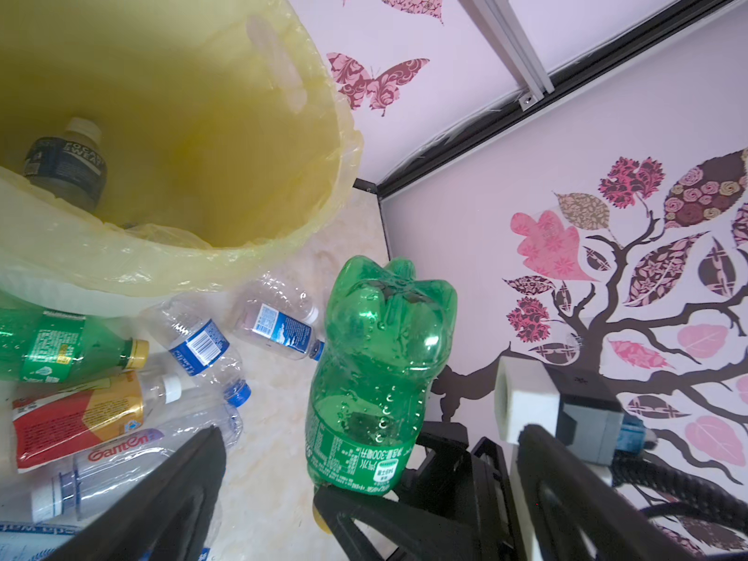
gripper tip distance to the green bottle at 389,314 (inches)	2.0
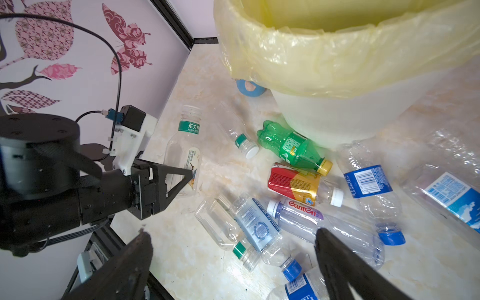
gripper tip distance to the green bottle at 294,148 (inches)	10.7
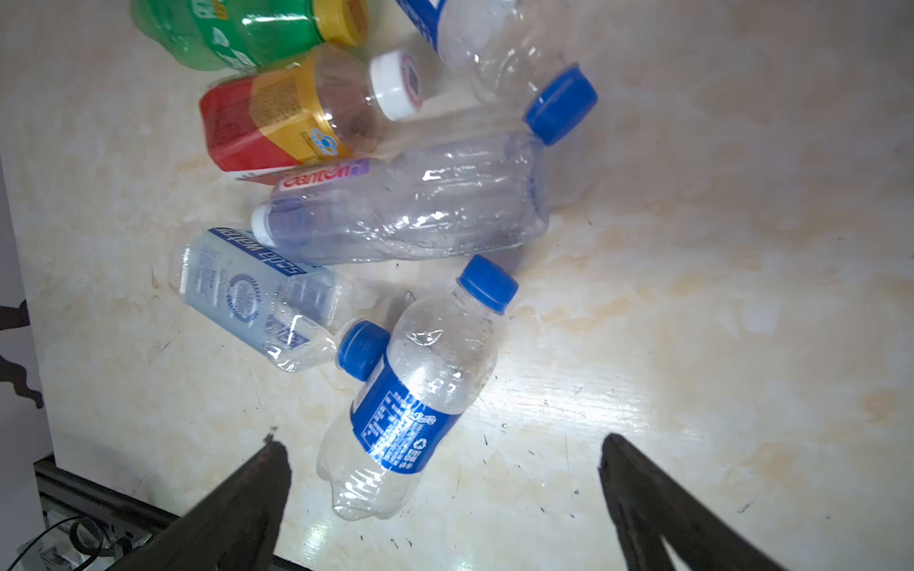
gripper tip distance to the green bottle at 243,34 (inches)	9.1
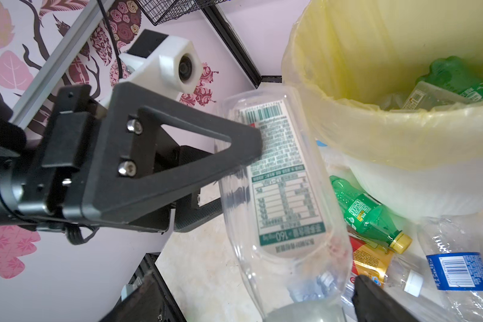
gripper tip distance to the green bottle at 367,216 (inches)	12.0
